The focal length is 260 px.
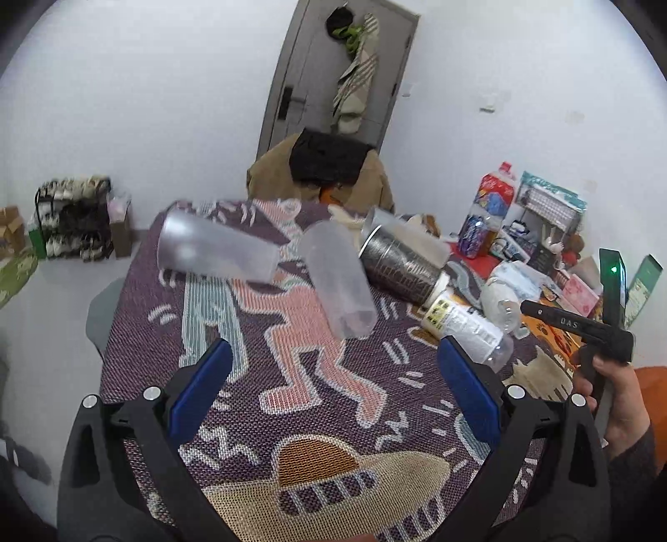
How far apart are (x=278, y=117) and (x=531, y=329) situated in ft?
5.51

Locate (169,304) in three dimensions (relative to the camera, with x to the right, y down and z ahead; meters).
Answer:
(-0.188, 0.043, 0.249)

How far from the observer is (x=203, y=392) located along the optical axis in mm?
79

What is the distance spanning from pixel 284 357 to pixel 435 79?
1765 millimetres

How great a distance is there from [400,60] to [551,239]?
65.10 inches

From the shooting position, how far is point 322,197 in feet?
3.39

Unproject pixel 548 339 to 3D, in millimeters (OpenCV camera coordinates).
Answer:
(492, 164, 413)

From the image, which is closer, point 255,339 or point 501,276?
point 255,339

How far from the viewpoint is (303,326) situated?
0.972ft

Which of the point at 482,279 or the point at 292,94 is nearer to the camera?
the point at 482,279

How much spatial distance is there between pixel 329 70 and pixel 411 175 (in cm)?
90.6

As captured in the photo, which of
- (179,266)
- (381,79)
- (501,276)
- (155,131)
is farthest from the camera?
(381,79)

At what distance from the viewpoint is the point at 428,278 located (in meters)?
0.36

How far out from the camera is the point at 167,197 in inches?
55.95

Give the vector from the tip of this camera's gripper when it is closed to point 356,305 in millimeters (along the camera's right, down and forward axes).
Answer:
(25, 6, 145)

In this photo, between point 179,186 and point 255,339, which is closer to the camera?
point 255,339

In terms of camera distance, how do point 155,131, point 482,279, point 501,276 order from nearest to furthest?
point 501,276 → point 482,279 → point 155,131

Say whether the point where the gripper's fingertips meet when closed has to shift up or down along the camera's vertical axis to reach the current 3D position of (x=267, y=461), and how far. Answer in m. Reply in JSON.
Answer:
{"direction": "down", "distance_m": 0.119}

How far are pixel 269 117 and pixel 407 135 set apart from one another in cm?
92.9

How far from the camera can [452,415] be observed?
8.97 inches

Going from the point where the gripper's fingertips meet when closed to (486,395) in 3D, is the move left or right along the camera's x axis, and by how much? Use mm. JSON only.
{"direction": "right", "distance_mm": 52}

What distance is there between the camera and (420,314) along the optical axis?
14.75 inches

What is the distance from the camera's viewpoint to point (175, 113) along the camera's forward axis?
1.13 meters

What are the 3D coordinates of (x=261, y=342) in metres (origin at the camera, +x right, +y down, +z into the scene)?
(-0.078, 0.081, 0.261)

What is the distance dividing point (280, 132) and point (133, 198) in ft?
3.65

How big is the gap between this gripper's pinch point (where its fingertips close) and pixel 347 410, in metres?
0.13

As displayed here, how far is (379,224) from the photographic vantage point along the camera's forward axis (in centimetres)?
47.0
